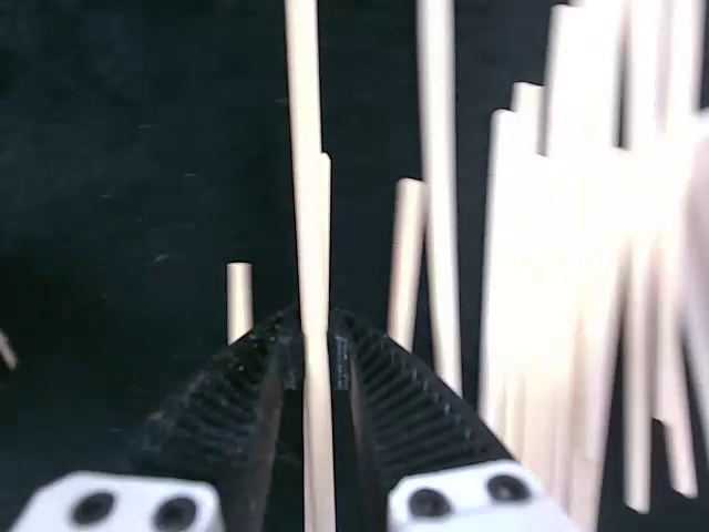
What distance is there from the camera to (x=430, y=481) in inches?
3.05

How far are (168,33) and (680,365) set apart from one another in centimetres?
19.8

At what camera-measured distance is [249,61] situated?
15.1 centimetres

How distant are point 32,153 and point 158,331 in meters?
0.065

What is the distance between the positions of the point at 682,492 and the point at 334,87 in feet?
0.616

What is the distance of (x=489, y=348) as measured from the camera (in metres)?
0.168

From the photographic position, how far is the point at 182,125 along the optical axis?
0.152 meters

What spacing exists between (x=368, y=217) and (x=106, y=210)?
0.080 metres

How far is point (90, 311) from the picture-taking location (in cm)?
15.8

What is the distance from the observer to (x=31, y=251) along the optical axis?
0.507 ft

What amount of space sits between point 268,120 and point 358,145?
0.028m

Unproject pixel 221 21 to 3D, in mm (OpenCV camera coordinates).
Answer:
(-43, -73, 150)

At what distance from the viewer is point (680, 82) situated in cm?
15.5

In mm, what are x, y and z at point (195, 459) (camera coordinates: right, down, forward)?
(-28, 32, 83)

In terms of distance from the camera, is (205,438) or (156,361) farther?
(156,361)

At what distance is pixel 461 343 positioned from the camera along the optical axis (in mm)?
168

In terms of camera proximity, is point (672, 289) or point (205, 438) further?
point (672, 289)

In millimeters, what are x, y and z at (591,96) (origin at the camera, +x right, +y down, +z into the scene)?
(70, -53, 156)

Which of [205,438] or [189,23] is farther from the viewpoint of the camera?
[189,23]

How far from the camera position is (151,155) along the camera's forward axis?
0.152m

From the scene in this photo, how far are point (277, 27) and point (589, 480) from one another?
0.602ft
